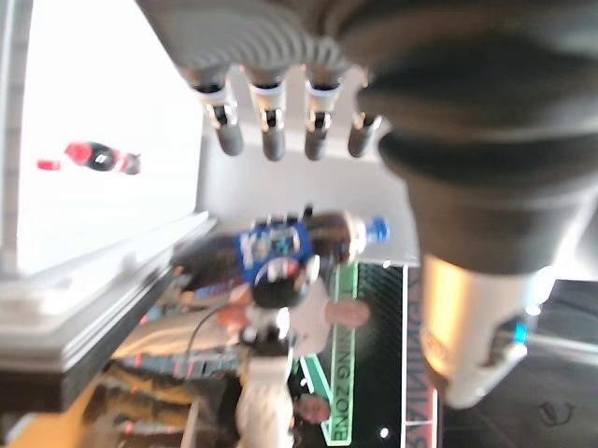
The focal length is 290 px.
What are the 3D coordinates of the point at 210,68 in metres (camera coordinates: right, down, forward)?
(-0.030, -0.054, 0.091)

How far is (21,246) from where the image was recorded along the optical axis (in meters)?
0.223

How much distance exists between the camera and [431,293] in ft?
0.320

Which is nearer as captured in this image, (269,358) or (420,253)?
(420,253)

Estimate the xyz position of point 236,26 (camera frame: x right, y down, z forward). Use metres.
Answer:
(-0.016, -0.051, 0.069)

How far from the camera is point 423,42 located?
5.1 cm

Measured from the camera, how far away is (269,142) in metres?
0.172

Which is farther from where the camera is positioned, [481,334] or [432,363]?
[432,363]

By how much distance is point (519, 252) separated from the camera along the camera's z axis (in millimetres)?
71

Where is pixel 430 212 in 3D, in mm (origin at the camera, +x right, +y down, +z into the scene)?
(32, -7, 75)

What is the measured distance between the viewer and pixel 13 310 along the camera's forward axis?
19.3 cm

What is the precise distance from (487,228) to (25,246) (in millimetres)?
308

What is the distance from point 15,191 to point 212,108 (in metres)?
0.197

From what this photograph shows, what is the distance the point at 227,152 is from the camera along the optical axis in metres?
0.171

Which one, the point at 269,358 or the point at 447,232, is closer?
the point at 447,232

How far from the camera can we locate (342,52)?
0.214 feet

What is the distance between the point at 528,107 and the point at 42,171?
1.085 ft

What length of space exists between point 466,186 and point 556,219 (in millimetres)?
22

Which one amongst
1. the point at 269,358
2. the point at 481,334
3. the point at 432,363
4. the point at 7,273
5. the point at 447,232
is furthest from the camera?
the point at 269,358

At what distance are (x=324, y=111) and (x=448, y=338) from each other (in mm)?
120

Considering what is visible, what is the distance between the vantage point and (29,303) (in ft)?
0.647

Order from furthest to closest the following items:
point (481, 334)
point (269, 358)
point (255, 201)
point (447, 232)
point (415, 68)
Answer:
point (255, 201), point (269, 358), point (481, 334), point (447, 232), point (415, 68)

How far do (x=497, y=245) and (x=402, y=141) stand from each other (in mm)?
34
